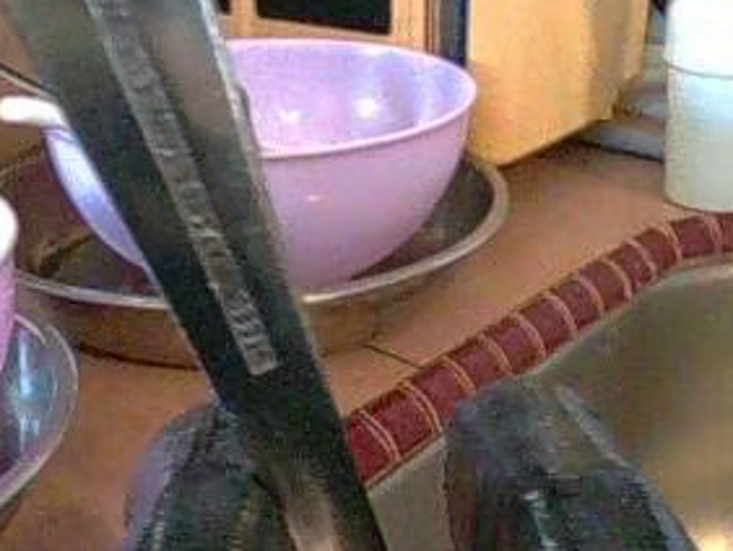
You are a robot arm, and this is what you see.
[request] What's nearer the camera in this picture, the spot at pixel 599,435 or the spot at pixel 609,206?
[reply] the spot at pixel 599,435
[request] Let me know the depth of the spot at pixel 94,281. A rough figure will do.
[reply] roughly 34 centimetres
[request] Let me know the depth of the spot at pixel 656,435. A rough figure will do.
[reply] roughly 41 centimetres
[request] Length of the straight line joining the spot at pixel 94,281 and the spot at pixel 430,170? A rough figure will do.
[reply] roughly 11 centimetres
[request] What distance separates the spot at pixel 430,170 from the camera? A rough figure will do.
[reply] roughly 32 centimetres
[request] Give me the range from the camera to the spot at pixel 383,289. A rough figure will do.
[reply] roughly 29 centimetres
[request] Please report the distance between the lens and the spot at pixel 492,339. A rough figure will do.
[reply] roughly 33 centimetres
